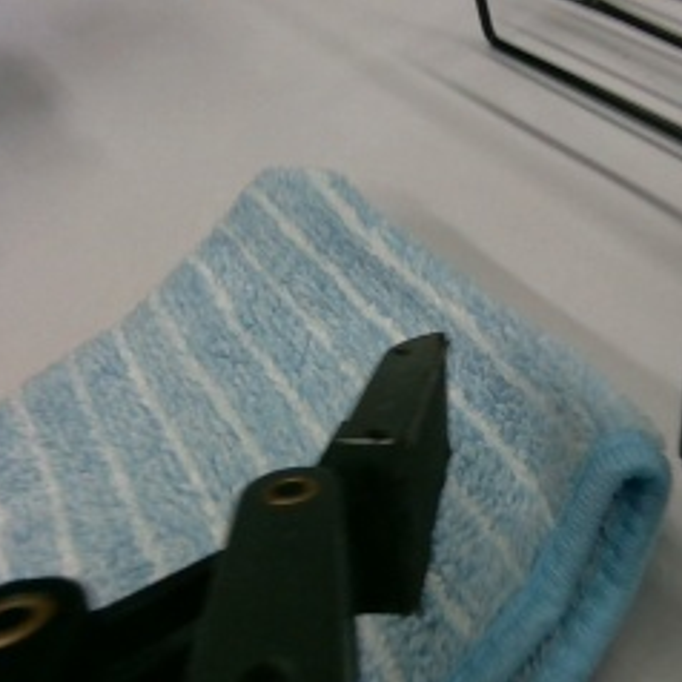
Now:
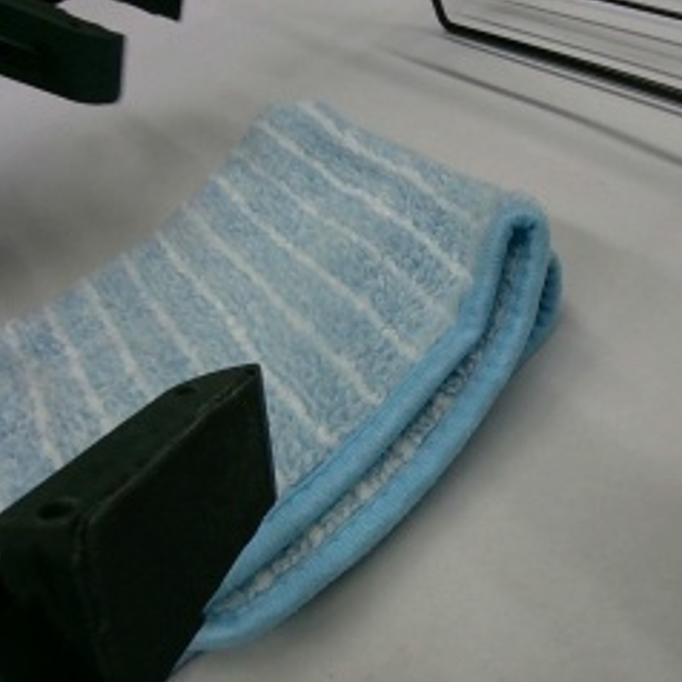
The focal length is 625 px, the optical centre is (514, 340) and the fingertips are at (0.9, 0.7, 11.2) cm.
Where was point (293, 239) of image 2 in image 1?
[298, 383]
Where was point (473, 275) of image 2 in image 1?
[554, 515]
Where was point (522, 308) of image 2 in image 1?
[621, 575]
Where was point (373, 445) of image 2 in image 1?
out of view
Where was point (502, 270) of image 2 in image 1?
[600, 529]
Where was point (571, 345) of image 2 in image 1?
[666, 577]
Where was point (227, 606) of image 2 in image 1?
out of view
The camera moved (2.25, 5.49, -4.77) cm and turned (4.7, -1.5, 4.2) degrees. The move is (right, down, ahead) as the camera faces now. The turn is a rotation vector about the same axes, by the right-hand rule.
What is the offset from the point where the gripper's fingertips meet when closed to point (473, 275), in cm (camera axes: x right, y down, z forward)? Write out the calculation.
Same point in image 1: (554, 515)
Lens distortion: small
Without the rotation = (554, 515) rotated by (-4.7, 1.5, -4.2) degrees = (587, 568)
Parallax in y = 568 - 275 = 293 px
Pixels from centre = 568 - 340 = 228 px
Depth = (focal length * move down - pixels from centre * move ahead) / parallax = (625 * 5.49 - 228 * (-4.77)) / 293 = (3431.25 - (-1087.56)) / 293 = 4518.81 / 293 = 15.4 cm
Right of the camera = (x - centre x) * depth / focal length = (473 - 514) * 15.4 / 625 = -1.0 cm
Down from the camera = (y - centre y) * depth / focal length = (275 - 340) * 15.4 / 625 = -1.6 cm
Offset = (right, down, depth) - fingertips = (-1.0, -1.6, 15.4) - (0.9, 0.7, 11.2) = (-1.9, -2.3, 4.2) cm
Between the fingers? no
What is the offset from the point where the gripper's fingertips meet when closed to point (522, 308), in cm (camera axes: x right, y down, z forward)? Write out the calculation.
Same point in image 1: (621, 575)
Lens distortion: small
Without the rotation = (621, 575) rotated by (-4.7, 1.5, -4.2) degrees = (662, 627)
Parallax in y = 627 - 308 = 319 px
Pixels from centre = 627 - 340 = 287 px
Depth = (focal length * move down - pixels from centre * move ahead) / parallax = (625 * 5.49 - 287 * (-4.77)) / 319 = (3431.25 - (-1368.99)) / 319 = 4800.24 / 319 = 15.0 cm
Right of the camera = (x - centre x) * depth / focal length = (522 - 514) * 15.0 / 625 = 0.2 cm
Down from the camera = (y - centre y) * depth / focal length = (308 - 340) * 15.0 / 625 = -0.8 cm
Offset = (right, down, depth) - fingertips = (0.2, -0.8, 15.0) - (0.9, 0.7, 11.2) = (-0.7, -1.5, 3.8) cm
Between the fingers? no
